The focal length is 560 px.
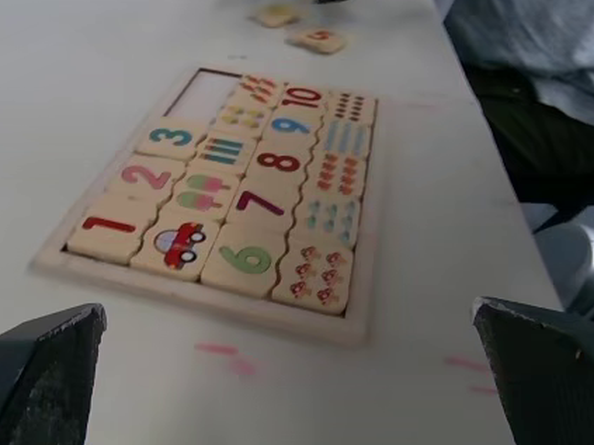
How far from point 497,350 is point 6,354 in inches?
3.04

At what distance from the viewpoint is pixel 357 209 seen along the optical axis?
0.837 ft

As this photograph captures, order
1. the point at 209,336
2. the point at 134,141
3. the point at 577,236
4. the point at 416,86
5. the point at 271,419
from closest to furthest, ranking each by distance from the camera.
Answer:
1. the point at 271,419
2. the point at 209,336
3. the point at 134,141
4. the point at 416,86
5. the point at 577,236

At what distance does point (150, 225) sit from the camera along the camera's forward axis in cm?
22.7

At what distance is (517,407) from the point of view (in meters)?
0.089

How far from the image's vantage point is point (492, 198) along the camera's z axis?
28.4 centimetres

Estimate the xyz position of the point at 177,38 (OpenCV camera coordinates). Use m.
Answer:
(-0.084, -0.128, 0.388)

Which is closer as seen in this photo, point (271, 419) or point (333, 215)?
point (271, 419)

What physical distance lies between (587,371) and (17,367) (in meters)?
0.073

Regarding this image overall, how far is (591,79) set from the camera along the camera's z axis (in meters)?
0.942

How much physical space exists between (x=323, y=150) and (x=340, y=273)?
8.9 cm

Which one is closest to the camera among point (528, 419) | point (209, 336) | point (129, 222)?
point (528, 419)

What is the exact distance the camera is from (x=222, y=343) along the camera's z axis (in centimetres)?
18.7

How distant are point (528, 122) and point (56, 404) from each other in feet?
3.263

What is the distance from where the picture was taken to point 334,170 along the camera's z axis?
0.909 ft

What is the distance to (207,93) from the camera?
328 mm

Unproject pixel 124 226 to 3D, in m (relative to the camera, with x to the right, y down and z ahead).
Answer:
(-0.071, 0.002, 0.223)

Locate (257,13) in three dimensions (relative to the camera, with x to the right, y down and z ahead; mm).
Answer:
(-31, -162, 440)

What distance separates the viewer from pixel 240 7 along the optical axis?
17.79 inches

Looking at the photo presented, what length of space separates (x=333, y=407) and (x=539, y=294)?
109 millimetres

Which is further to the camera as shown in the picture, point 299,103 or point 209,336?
point 299,103

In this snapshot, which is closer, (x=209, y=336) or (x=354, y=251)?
(x=209, y=336)

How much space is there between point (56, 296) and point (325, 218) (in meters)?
0.117
